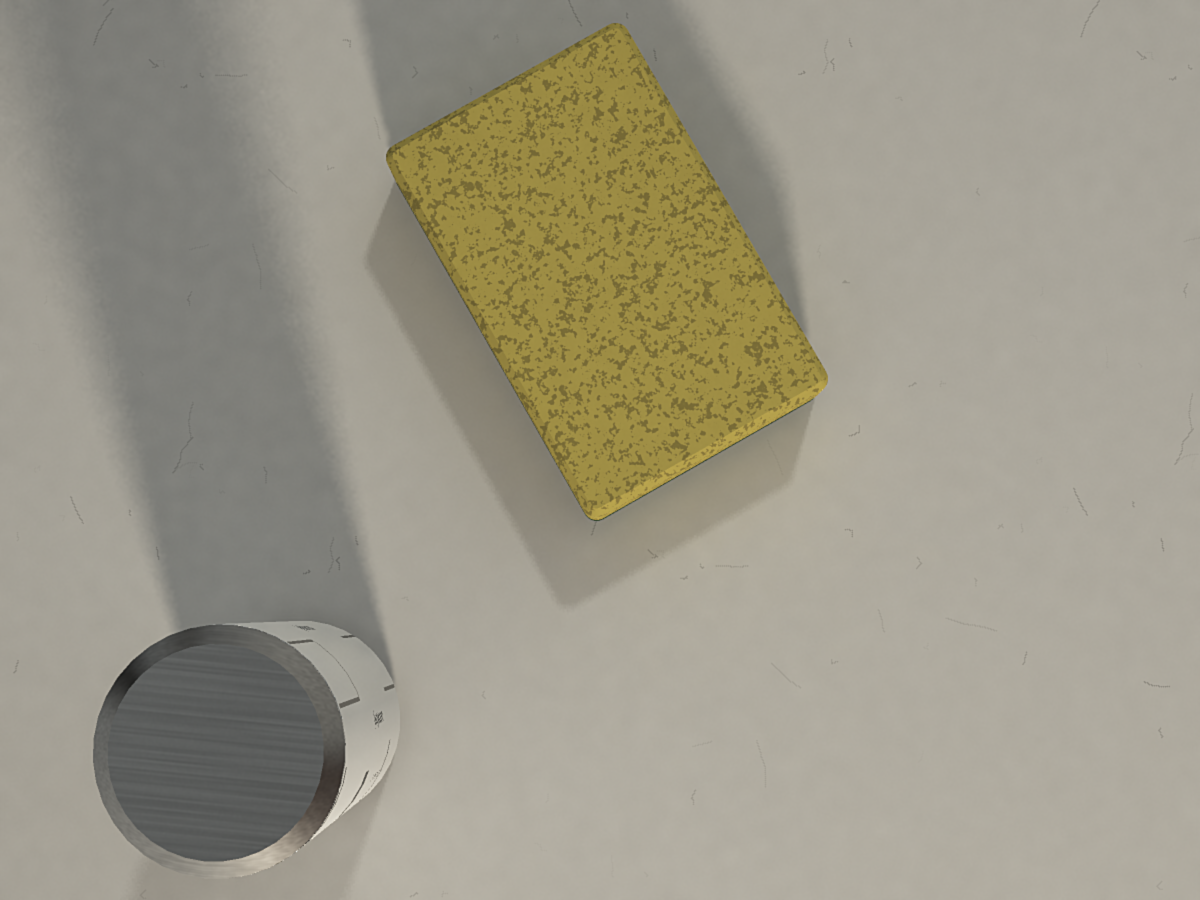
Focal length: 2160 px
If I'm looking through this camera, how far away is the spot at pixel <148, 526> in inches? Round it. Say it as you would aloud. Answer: twenty-three inches
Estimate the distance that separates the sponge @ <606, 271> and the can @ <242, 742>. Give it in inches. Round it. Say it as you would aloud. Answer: seven inches
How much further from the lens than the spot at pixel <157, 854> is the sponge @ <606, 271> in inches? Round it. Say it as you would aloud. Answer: four inches
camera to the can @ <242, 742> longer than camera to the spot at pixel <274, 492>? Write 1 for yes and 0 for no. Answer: 0
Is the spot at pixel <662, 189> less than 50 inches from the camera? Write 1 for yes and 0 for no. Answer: 1
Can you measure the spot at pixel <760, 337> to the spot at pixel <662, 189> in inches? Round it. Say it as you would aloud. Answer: two inches
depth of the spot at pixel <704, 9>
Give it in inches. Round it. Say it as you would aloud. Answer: twenty-four inches
